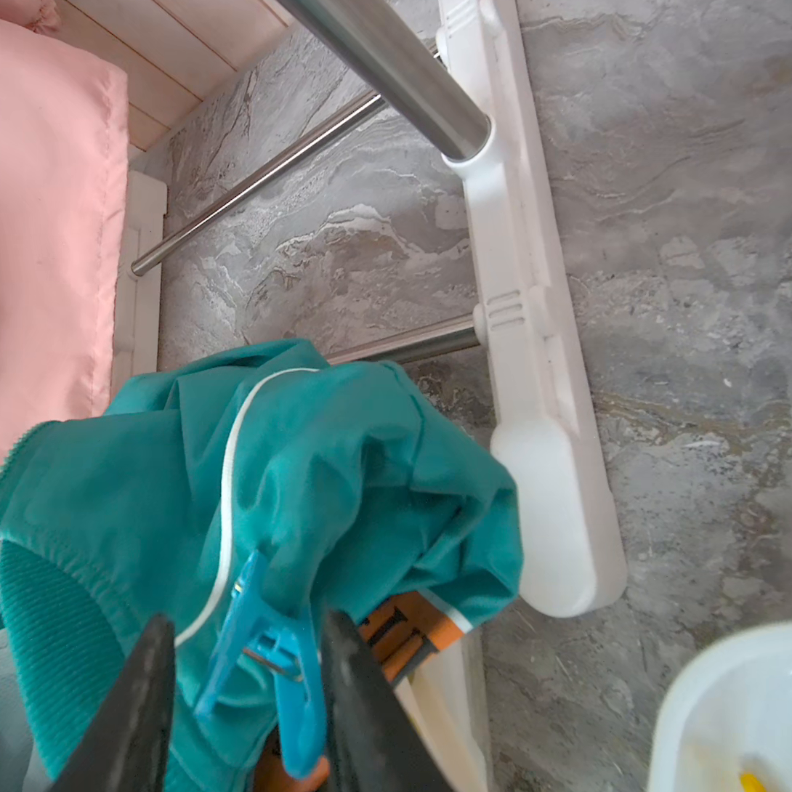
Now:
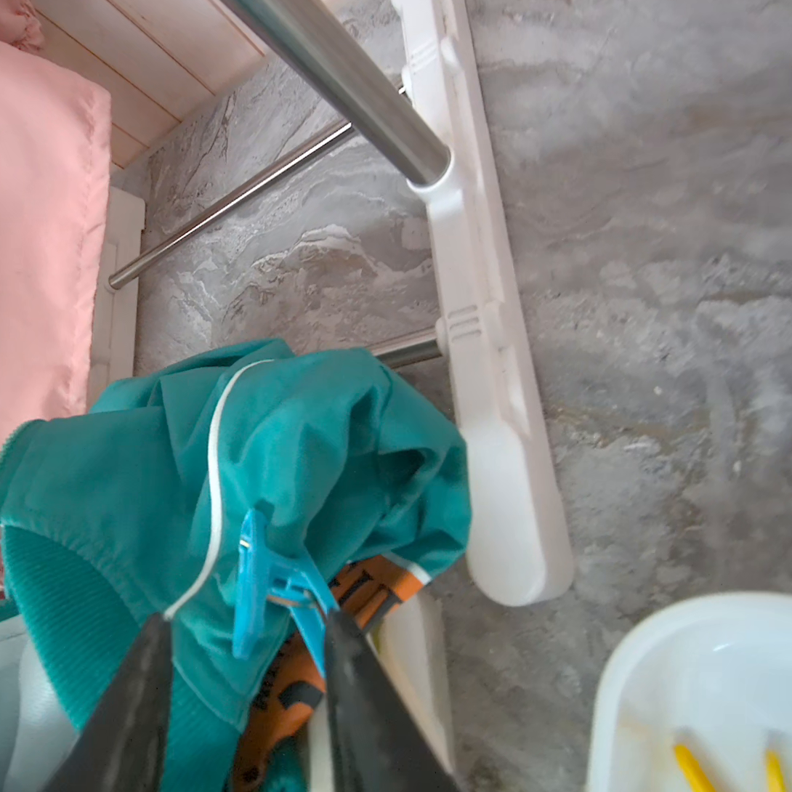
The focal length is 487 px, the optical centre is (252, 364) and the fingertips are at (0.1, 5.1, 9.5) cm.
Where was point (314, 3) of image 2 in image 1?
out of view
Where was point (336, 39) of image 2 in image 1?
[366, 3]
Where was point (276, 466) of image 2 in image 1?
[285, 498]
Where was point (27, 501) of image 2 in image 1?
[27, 514]
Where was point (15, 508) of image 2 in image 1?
[14, 522]
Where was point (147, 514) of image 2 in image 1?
[155, 532]
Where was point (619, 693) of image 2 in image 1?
[682, 725]
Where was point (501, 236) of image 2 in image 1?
[547, 213]
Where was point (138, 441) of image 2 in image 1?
[150, 449]
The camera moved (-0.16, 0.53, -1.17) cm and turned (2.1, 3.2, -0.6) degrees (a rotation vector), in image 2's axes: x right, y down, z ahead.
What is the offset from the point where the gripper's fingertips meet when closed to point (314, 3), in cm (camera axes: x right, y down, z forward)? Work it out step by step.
Same point in image 1: out of view, so can't triangulate
Depth by eye ~ 17.4 cm
Right of the camera ~ 2.2 cm
Down from the camera ~ -12.0 cm
From the fingertips = (right, down, depth) - fingertips = (2.2, -12.0, 17.4) - (0.1, 5.1, 9.5) = (2.1, -17.1, 7.9) cm
Between the fingers? no
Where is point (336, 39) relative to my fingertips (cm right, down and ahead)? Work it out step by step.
Same point in image 1: (366, 3)
Lens distortion: small
Without the rotation = (366, 3) rotated by (-2.1, -3.2, 0.6) degrees = (339, 35)
Shift in y = 35 - 39 = -4 px, too small to triangulate
Depth by eye ~ 18.3 cm
Right of the camera ~ 3.2 cm
Down from the camera ~ -11.4 cm
From the fingertips = (right, down, depth) - fingertips = (3.2, -11.4, 18.3) - (0.1, 5.1, 9.5) = (3.1, -16.5, 8.8) cm
Between the fingers? no
